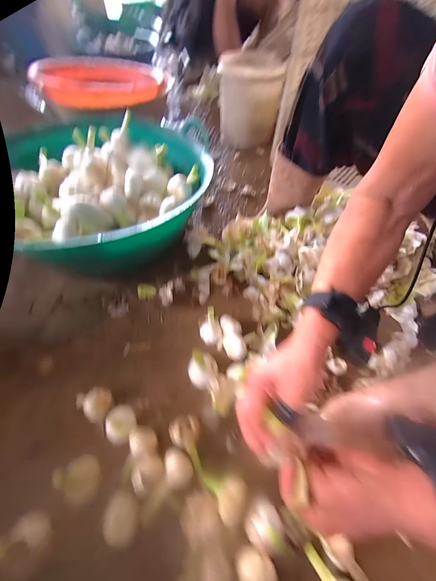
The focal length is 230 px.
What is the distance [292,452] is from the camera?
0.236 m

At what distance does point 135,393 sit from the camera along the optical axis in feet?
1.306

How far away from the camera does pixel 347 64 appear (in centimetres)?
26.1

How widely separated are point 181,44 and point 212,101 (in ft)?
2.441

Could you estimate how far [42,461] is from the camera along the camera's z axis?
344 millimetres

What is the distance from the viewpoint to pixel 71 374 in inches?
16.71

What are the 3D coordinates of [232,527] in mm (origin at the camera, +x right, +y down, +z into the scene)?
(18, 297, 287)

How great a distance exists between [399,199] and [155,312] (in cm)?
43.3

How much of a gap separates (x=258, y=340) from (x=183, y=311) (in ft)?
0.554

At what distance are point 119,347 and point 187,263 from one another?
0.813 feet

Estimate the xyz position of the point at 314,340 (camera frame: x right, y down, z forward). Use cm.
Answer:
(10.1, 5.3, 23.9)

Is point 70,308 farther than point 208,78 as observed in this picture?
No

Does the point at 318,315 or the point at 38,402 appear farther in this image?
the point at 38,402

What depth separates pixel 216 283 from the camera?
1.737 feet

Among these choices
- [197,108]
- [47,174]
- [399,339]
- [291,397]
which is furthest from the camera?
[197,108]

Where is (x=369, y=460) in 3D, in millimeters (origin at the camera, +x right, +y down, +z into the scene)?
(148, 166, 223)

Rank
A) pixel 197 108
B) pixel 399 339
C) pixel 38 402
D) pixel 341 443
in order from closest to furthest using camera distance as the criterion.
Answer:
pixel 341 443
pixel 38 402
pixel 399 339
pixel 197 108

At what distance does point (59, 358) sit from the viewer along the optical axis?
434 millimetres

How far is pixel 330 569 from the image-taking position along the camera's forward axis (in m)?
0.284

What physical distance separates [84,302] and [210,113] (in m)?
1.091

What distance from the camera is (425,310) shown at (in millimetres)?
474

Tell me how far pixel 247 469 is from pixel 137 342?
293 mm

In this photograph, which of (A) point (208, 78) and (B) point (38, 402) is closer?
(B) point (38, 402)
